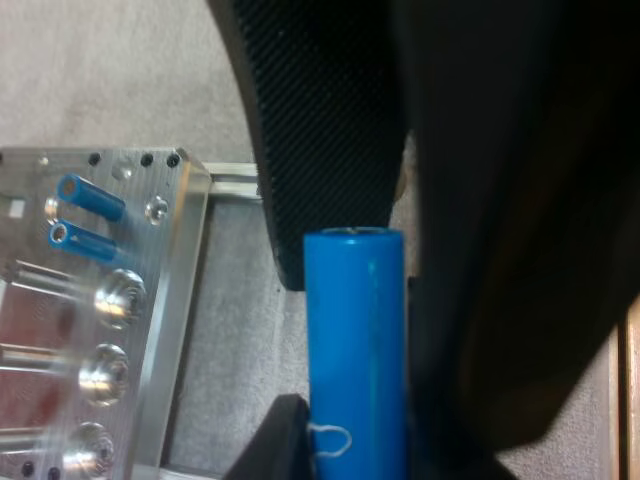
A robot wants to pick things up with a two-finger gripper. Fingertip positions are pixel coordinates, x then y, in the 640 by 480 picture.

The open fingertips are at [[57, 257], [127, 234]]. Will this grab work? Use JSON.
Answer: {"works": true}

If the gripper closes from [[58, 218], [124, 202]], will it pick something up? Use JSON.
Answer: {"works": false, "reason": "slips"}

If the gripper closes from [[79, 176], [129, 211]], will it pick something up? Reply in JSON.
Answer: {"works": true}

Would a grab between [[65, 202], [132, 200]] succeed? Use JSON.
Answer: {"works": true}

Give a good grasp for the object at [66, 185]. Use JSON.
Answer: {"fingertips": [[66, 209], [132, 187]]}

